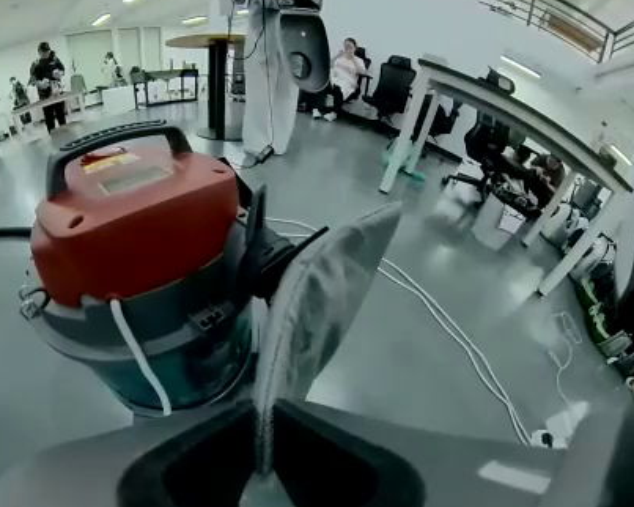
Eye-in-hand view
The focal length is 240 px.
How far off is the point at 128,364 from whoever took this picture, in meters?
Around 0.157 meters.
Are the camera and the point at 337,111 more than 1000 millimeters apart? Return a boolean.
True
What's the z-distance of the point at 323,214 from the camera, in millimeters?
It's 1026 millimeters away.
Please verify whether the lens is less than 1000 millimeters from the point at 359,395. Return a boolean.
True
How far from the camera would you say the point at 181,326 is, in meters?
It's roughly 0.181 meters from the lens.
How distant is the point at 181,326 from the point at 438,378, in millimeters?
It comes to 651 millimeters.
